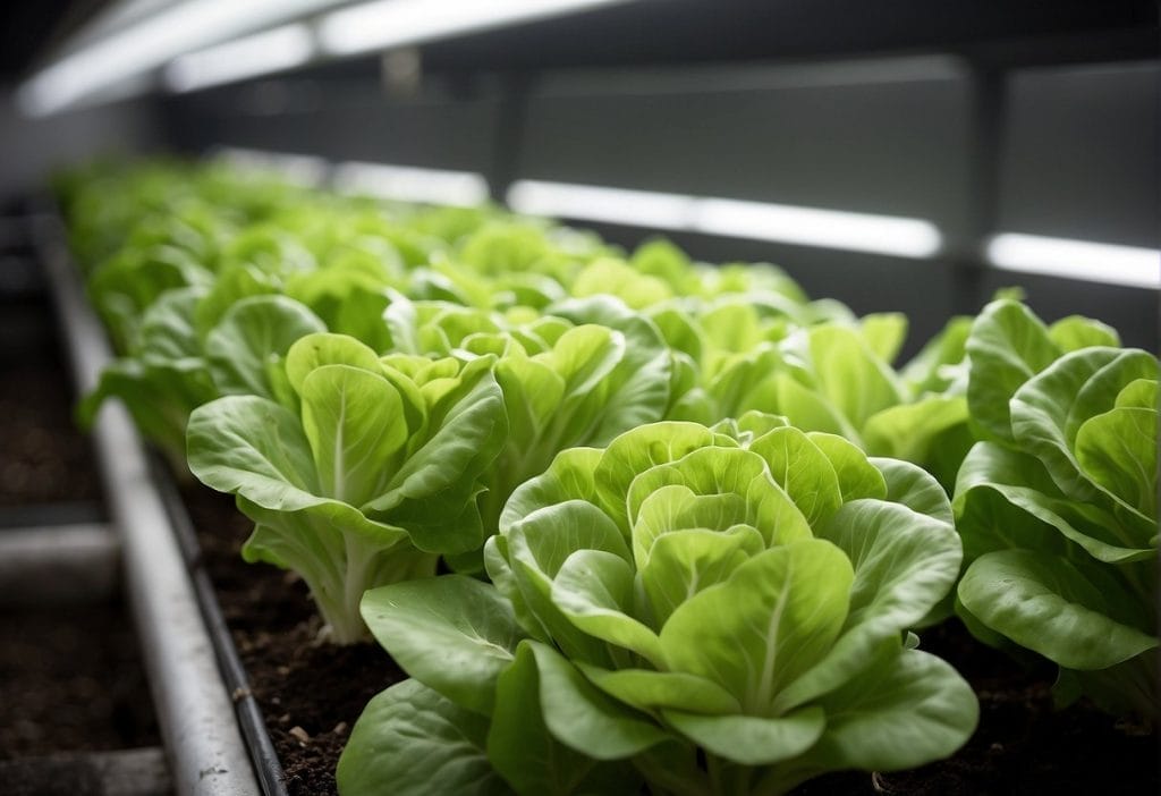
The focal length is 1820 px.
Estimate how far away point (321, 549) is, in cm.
147.7
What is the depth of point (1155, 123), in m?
1.791
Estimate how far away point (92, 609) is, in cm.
205.7
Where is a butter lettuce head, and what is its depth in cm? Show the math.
Location: (354, 465)
Endpoints: (203, 482), (502, 440)
Span in the image = sqrt((502 - 203)^2 + (482 - 440)^2) = 302 px
Physical span: about 23.5 cm
Depth = focal length * physical span / span in the image = 1820 * 23.5 / 302 = 141.6 cm
